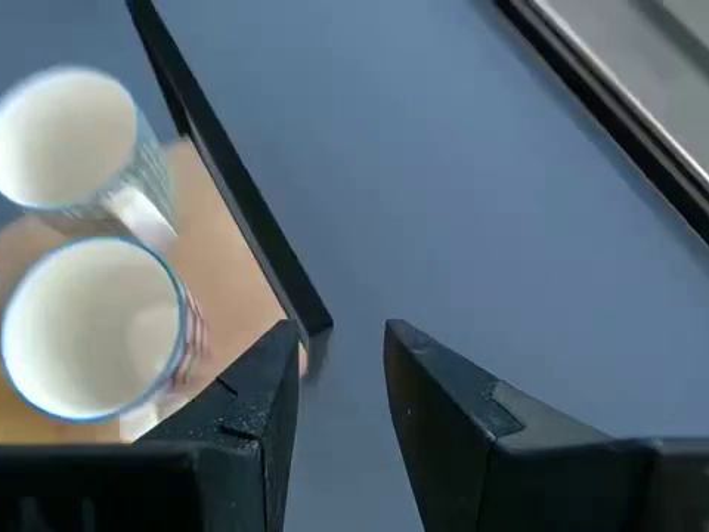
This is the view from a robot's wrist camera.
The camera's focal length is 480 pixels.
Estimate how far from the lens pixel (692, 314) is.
It's about 38.6 cm away.
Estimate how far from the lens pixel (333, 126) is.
It's about 42.8 cm away.
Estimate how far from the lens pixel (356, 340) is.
It's about 36.8 cm away.
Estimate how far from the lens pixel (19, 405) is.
It's about 22.6 cm away.
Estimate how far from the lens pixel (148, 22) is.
It's about 23.3 cm away.
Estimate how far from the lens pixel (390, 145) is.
It's about 42.4 cm away.
